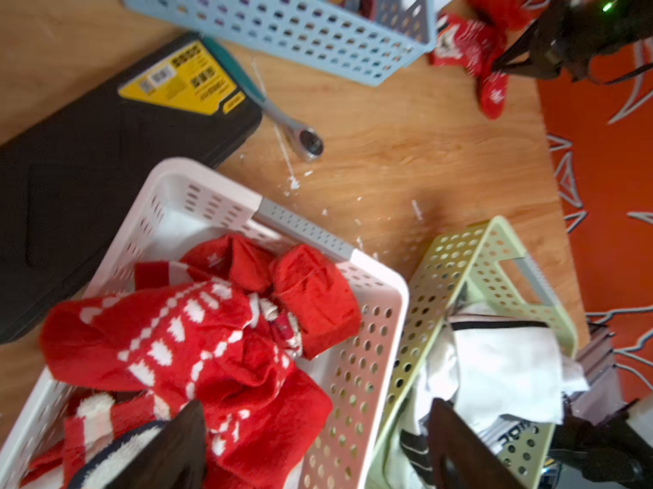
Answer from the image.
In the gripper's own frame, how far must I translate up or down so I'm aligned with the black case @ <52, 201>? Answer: Up by 0.028 metres
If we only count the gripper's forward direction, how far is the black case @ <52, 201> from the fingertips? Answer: 0.123 metres
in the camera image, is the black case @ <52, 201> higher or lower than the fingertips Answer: Higher
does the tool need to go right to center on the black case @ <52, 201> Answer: No
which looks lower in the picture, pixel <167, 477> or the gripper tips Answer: Pixel <167, 477>
